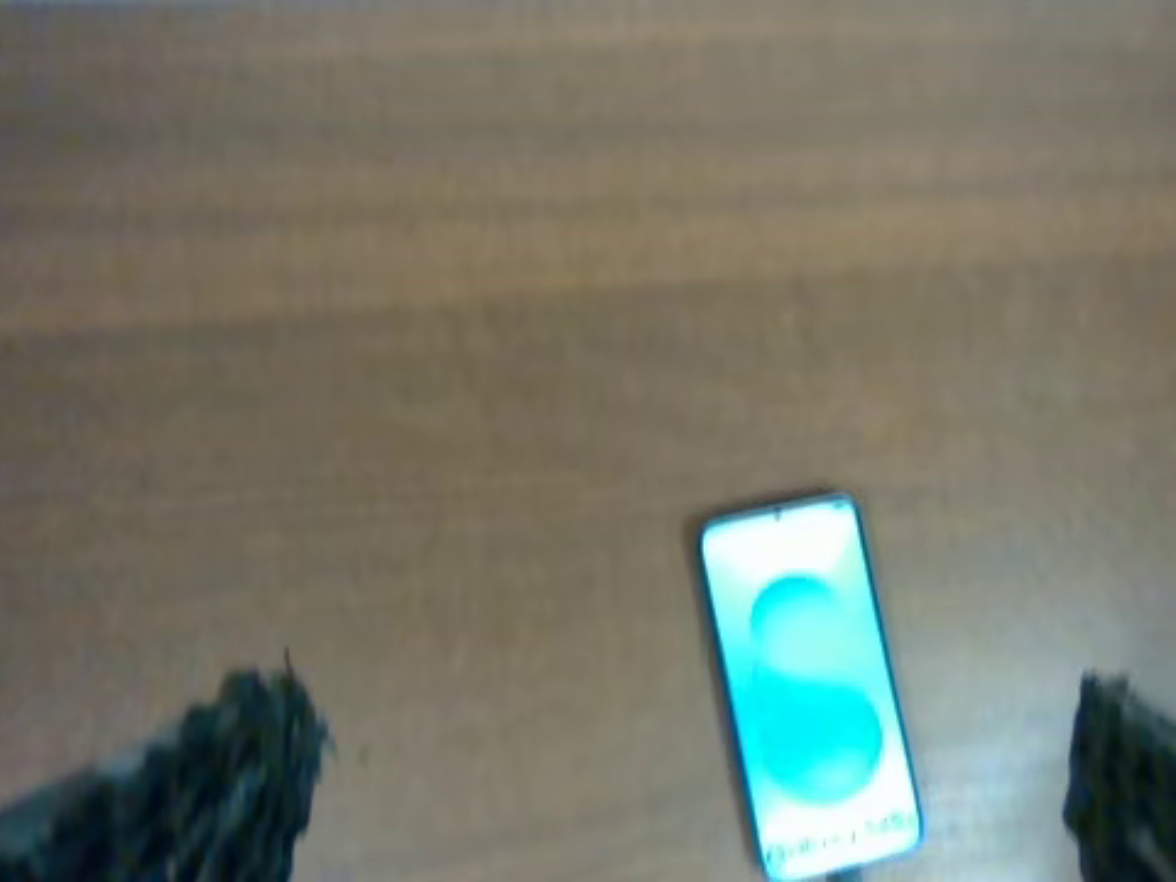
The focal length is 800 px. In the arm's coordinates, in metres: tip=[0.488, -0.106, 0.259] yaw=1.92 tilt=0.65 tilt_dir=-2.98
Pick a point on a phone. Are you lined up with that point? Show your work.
Phone: at (787, 564)
Spot straight below the gripper: (622, 625)
Gap right in the picture ≈ 0.073 m
Gap up in the picture ≈ 0.026 m
Picture right, in the arm's axes = (cos(yaw), sin(yaw)) = (cos(1.92), sin(1.92)) = (-0.342, 0.940)
Picture up, in the arm's axes = (-sin(yaw), cos(yaw)) = (-0.940, -0.342)
Move = gap right × picture right + gap up × picture up = 0.073 × (-0.342, 0.940) + 0.026 × (-0.940, -0.342) = (-0.049, 0.060) m
Target = tip + move = (0.488, -0.106) + (-0.049, 0.060) = (0.439, -0.046) m
Length of the move = √((-0.049)² + 0.060²) = 0.077 m
Lined up (within 0.02 m)? 0.077 ≥ 0.02, so no
